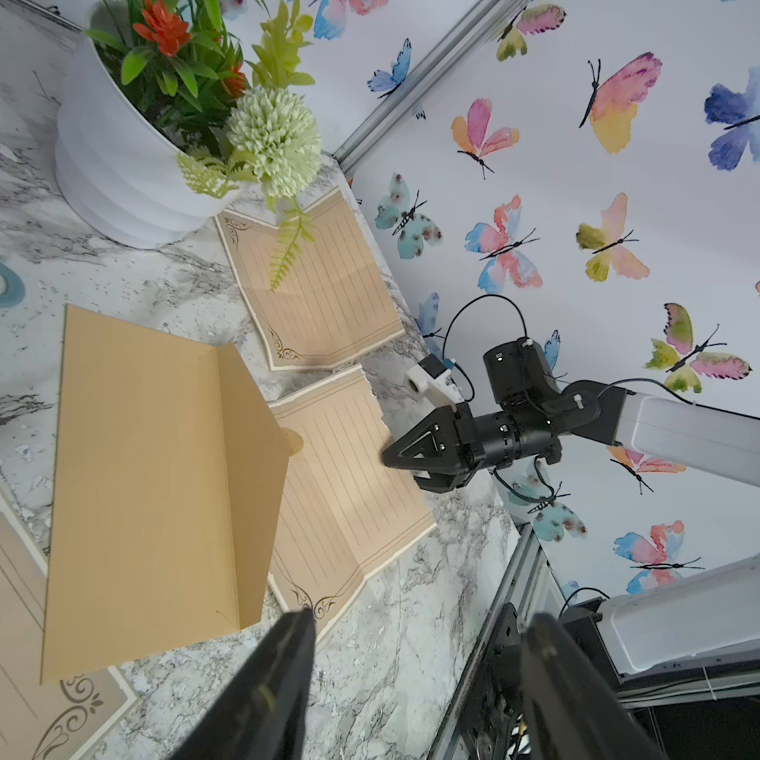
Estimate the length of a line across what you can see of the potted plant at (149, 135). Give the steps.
Physical size ~ 18.3 cm
Edge pixels: (57, 135), (318, 135)
Size in pixels = 318 - 57 = 261 px
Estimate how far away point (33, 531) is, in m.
0.237
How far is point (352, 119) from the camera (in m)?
0.746
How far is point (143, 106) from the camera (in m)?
0.274
